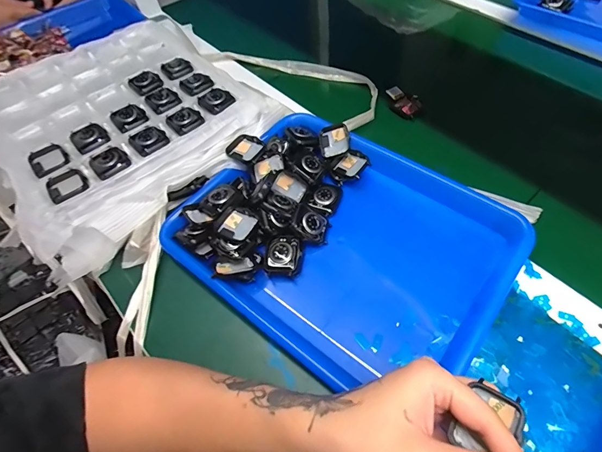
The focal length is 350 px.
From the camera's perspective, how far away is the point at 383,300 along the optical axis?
13.81 inches

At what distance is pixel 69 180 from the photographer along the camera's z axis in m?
0.421

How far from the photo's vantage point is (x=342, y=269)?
0.376 metres

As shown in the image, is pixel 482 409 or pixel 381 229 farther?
pixel 381 229

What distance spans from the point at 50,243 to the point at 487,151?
6.256 feet

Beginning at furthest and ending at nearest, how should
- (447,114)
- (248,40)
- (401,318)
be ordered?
(447,114)
(248,40)
(401,318)

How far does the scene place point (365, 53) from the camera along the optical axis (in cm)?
130.9

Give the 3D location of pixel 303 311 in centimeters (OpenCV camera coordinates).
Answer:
(0.4, 8.7, 35.8)

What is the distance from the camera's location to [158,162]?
421 mm

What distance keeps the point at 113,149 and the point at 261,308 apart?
0.261m

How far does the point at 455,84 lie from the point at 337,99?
1879mm

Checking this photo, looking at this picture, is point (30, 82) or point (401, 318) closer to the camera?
point (401, 318)

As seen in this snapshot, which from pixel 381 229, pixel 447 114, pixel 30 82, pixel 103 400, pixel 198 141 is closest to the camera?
pixel 103 400

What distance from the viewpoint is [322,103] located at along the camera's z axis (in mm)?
648

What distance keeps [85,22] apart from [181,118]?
0.477 m

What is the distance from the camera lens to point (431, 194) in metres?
0.380

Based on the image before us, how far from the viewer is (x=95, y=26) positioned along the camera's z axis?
29.44 inches

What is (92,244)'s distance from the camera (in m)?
0.402

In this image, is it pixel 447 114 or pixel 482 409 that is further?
pixel 447 114

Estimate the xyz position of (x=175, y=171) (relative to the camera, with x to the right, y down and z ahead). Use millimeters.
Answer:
(-146, -64, 426)

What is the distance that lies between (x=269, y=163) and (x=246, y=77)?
272 millimetres

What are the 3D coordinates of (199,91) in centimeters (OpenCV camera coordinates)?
(-13.2, -17.7, 47.7)

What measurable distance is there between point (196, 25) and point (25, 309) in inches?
32.71
